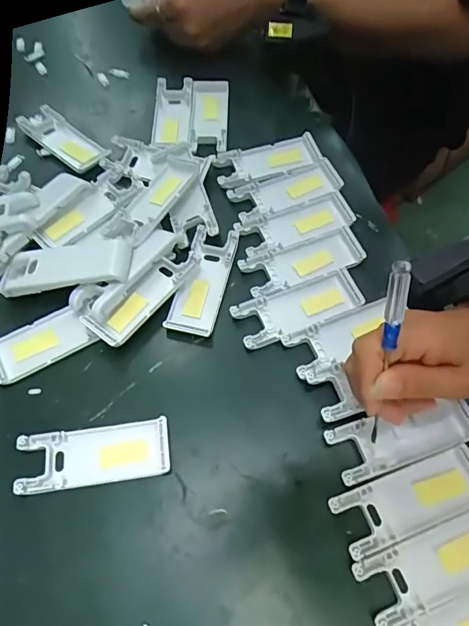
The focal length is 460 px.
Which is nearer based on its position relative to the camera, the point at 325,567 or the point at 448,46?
the point at 325,567

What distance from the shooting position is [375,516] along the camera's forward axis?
310 mm

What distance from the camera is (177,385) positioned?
36.0 centimetres

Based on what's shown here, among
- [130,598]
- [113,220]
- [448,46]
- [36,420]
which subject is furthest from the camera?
[448,46]

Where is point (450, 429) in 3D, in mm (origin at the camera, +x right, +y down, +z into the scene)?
(157, 84, 332)

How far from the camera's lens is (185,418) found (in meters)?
0.35

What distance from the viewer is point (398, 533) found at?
30.4 cm

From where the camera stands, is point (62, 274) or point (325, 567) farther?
point (62, 274)

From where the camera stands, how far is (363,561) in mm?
291

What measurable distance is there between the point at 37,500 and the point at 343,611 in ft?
0.70

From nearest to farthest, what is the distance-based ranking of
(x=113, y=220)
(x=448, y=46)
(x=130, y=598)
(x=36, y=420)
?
(x=130, y=598), (x=36, y=420), (x=113, y=220), (x=448, y=46)

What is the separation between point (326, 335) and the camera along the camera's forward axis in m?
0.37

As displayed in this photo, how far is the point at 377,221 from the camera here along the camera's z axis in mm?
421

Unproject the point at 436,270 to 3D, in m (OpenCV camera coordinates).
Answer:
(0.155, -0.032, 0.353)

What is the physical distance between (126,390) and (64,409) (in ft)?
0.16

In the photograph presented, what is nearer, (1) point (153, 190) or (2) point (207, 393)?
(2) point (207, 393)

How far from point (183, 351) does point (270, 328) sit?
0.240ft

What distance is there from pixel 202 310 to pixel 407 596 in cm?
24.4

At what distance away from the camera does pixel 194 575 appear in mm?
298

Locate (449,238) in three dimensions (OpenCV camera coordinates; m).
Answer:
(0.651, -0.226, 1.391)

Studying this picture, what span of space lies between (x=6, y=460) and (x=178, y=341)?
0.15 m

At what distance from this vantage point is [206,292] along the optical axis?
0.39 metres

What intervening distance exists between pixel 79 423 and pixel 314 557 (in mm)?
191
